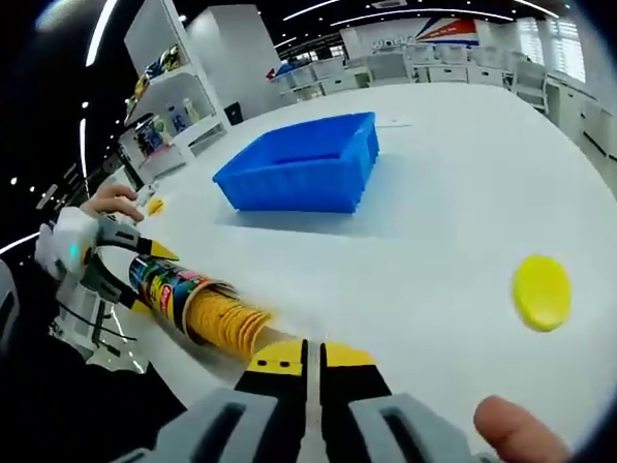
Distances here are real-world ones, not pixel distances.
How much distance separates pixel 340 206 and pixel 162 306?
225mm

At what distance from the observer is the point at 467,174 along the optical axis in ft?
0.775

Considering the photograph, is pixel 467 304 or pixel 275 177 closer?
pixel 467 304

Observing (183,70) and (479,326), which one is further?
(183,70)

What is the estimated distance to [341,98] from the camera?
803 mm

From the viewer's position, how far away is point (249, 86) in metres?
2.371

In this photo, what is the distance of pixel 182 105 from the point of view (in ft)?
3.504

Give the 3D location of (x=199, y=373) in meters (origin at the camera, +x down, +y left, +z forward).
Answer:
(0.145, 0.112, 0.167)

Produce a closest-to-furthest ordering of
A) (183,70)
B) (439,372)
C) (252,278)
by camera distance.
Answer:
(439,372)
(252,278)
(183,70)

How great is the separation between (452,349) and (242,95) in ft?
10.432

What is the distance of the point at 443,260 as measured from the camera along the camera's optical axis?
17.0 centimetres

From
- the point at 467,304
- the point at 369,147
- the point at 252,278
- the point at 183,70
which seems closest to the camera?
the point at 467,304

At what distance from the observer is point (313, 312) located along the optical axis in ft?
0.605

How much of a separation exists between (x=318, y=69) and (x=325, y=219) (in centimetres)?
260.5

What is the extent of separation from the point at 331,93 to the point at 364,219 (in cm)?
245.7

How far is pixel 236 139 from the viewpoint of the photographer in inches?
35.22

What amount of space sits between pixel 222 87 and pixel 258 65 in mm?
605

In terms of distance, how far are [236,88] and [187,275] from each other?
10.063 feet

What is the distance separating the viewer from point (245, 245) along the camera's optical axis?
289 millimetres

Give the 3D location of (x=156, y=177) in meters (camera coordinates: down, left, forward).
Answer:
(-0.403, 1.124, 1.291)

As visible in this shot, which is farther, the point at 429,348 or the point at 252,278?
the point at 252,278

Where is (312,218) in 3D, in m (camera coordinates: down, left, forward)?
(-0.017, -0.005, 0.279)

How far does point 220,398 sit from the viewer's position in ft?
0.164
